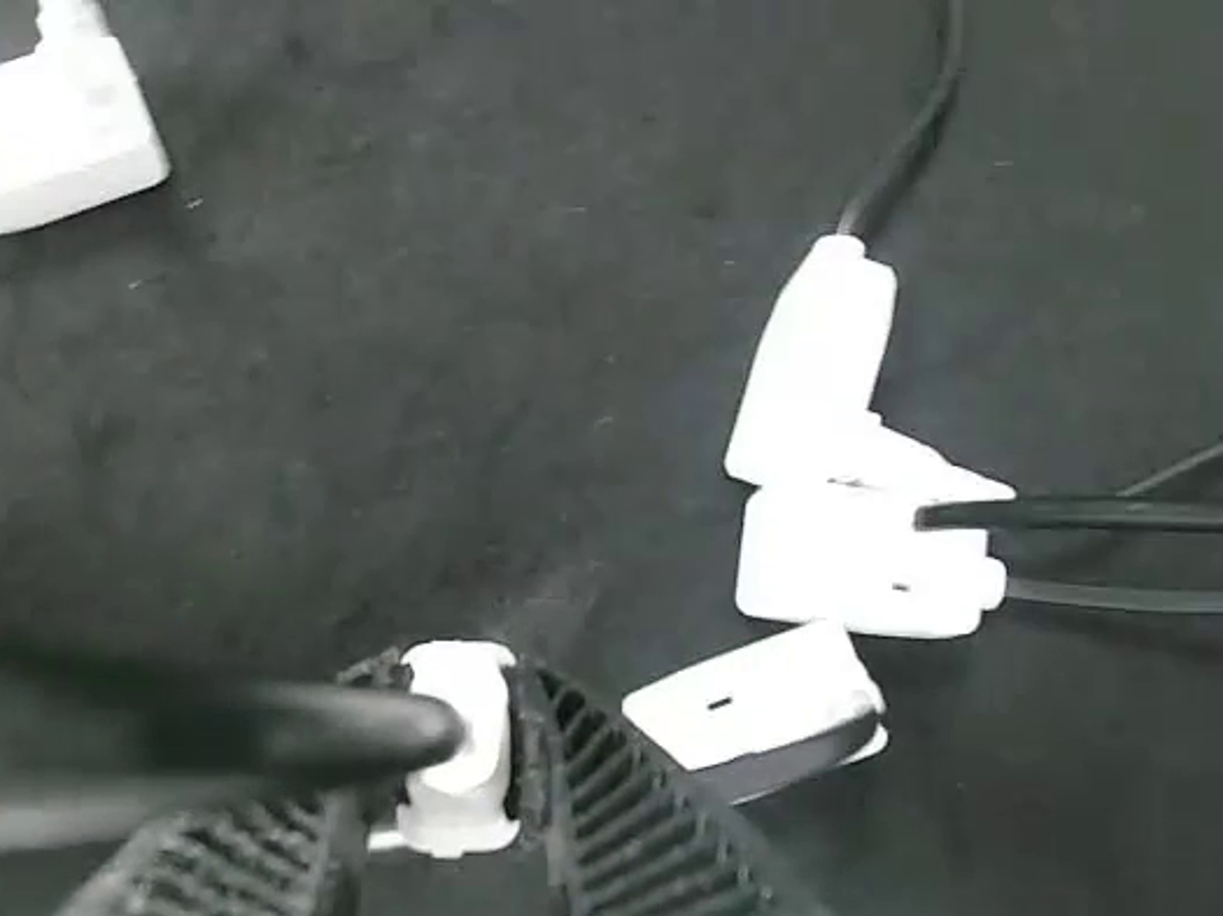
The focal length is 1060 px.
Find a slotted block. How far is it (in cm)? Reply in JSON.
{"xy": [748, 698], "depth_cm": 22.6}
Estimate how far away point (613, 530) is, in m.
0.248
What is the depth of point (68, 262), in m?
0.255
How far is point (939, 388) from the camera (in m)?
0.256
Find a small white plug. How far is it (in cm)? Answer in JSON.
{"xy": [460, 793], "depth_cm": 12.4}
